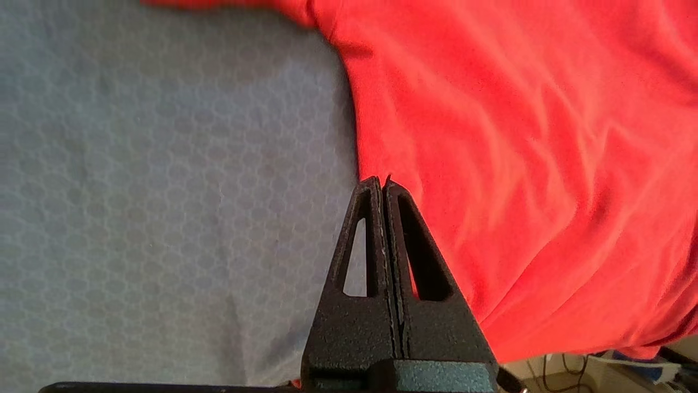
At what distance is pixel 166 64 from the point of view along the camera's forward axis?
0.132m

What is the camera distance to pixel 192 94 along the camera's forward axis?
0.450ft

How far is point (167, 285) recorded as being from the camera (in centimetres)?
15.3

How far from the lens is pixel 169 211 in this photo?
14.4 centimetres

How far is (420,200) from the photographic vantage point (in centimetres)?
18.6

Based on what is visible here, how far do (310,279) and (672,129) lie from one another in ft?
0.869

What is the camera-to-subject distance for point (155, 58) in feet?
0.428

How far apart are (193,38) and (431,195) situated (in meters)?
0.129

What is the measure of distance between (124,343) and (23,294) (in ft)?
0.140

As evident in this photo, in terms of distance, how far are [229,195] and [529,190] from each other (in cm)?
16.7

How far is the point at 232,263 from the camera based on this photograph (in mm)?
159

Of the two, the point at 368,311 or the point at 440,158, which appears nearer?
the point at 368,311

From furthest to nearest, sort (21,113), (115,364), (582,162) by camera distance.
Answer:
1. (582,162)
2. (115,364)
3. (21,113)

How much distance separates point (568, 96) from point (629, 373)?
131.1 centimetres

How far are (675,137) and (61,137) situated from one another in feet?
1.150

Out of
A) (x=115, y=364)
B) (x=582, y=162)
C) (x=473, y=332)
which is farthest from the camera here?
(x=582, y=162)

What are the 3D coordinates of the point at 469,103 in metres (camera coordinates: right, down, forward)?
(0.061, -0.049, 0.181)

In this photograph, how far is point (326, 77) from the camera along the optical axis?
154 mm

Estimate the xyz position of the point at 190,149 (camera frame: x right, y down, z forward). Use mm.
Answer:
(-63, -20, 141)

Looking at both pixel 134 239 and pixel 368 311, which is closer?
pixel 368 311

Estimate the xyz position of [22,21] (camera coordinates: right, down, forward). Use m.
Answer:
(-0.108, -0.059, 0.117)

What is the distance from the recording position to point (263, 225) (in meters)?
0.159

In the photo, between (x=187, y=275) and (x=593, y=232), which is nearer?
(x=187, y=275)
